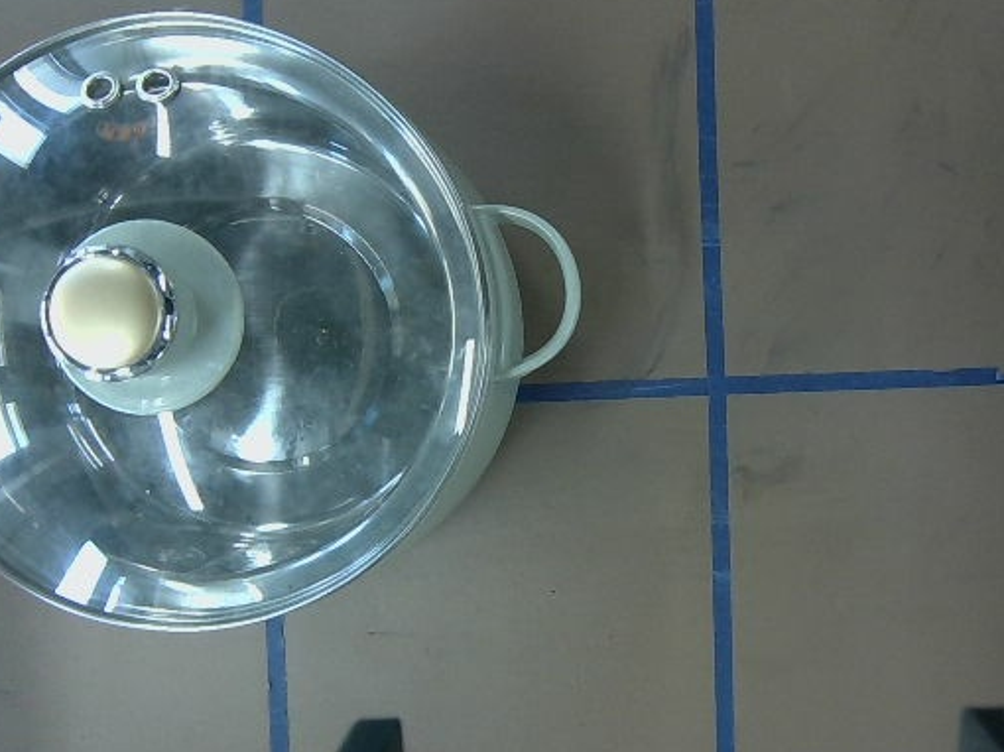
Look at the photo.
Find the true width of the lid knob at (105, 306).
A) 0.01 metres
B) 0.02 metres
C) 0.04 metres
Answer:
C)
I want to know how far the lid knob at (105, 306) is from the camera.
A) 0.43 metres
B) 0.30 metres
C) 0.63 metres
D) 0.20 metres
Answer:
B)
